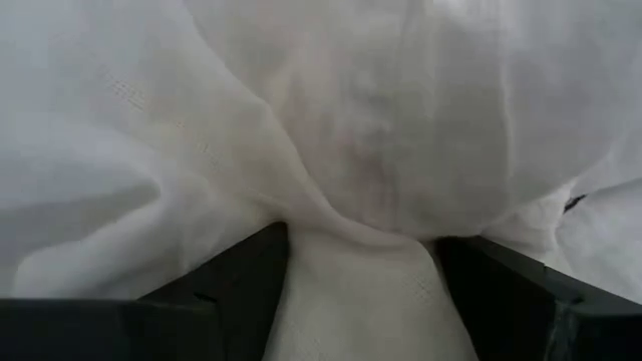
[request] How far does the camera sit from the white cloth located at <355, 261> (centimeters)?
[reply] 9.3
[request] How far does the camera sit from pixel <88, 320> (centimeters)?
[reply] 3.6
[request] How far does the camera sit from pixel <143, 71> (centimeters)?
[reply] 9.3
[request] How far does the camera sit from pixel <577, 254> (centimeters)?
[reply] 10.0
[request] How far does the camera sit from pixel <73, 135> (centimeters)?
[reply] 9.1
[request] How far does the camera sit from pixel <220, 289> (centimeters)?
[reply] 6.3
